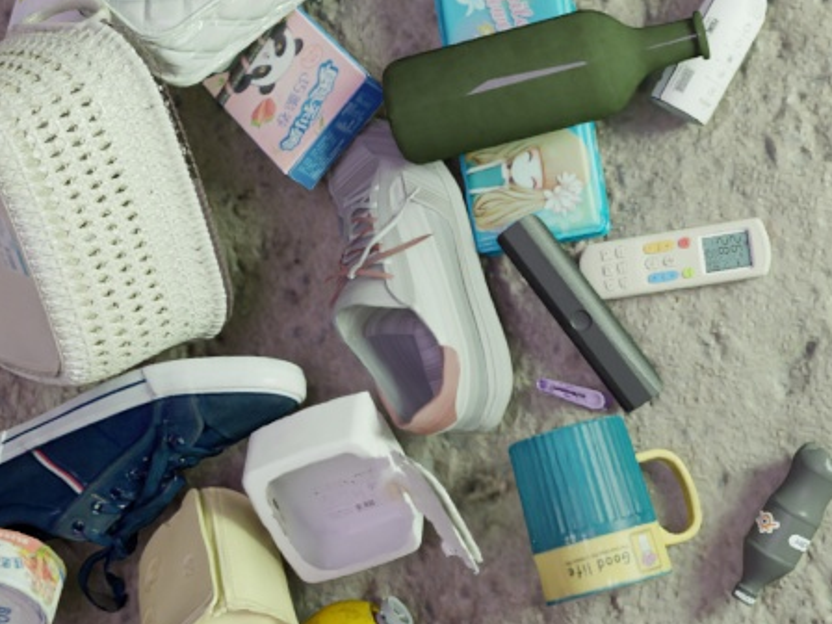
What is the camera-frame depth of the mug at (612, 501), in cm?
110.0
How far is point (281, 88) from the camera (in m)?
1.173
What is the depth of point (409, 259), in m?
1.089
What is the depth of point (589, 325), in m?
1.117
